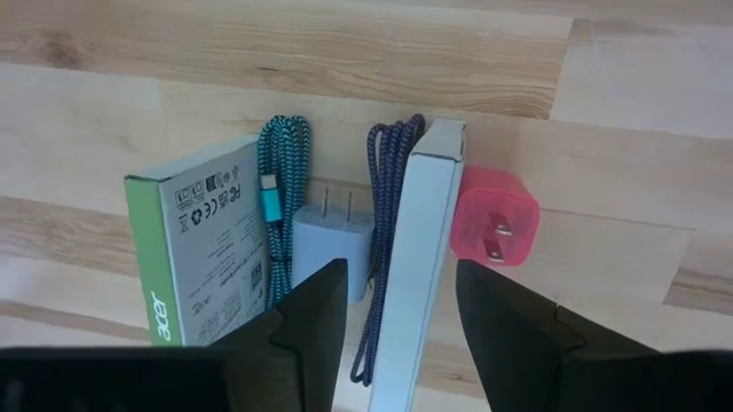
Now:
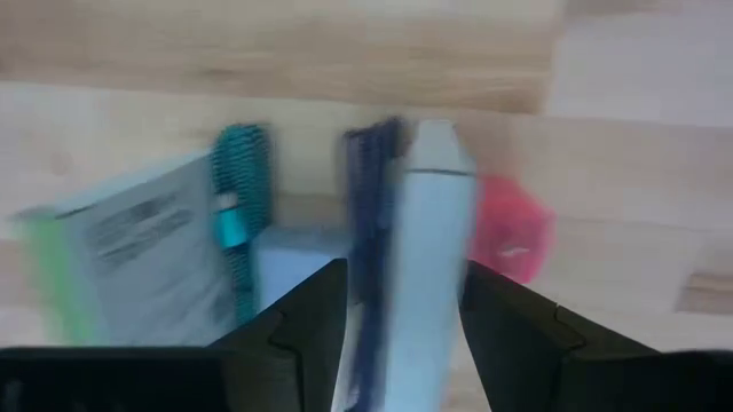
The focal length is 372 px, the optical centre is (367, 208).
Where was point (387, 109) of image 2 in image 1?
[410, 109]
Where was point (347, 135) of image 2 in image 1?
[373, 130]
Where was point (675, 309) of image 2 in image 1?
[662, 303]
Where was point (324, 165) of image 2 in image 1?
[354, 155]
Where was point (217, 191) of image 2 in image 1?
[261, 173]
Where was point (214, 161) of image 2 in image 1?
[260, 147]
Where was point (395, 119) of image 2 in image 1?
[418, 118]
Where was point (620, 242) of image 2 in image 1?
[614, 237]
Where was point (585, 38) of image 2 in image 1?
[591, 54]
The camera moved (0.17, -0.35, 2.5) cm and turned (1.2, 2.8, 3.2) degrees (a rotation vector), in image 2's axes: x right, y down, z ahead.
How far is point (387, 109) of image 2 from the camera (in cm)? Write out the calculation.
Same point in image 1: (410, 109)
Lens distortion: small
Corrected for the turn = (410, 109) rotated by (-1.2, -2.8, -3.2) degrees = (386, 116)
Shift in y = 116 - 109 = 7 px, too small to triangulate
Estimated depth: about 16.0 cm
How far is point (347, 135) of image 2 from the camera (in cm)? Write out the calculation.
Same point in image 1: (373, 130)
Lens distortion: small
Corrected for the turn = (373, 130) rotated by (-1.2, -2.8, -3.2) degrees = (351, 138)
Shift in x = 351 - 347 = 4 px, too small to triangulate
Estimated depth: about 15.2 cm
